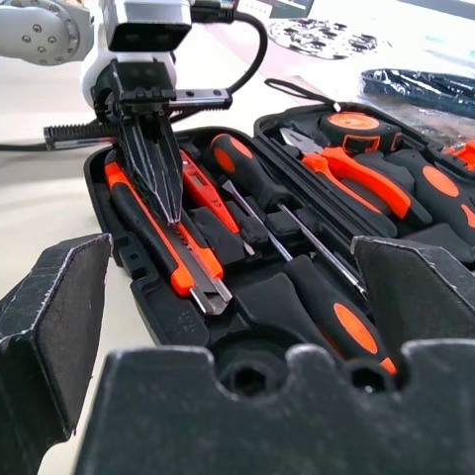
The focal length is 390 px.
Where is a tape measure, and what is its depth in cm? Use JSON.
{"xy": [357, 133], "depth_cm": 32.9}
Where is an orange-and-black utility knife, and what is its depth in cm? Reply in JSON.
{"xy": [332, 162], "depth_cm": 30.7}
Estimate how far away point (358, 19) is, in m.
0.74
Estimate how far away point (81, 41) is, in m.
0.28
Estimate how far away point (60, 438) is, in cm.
6.8
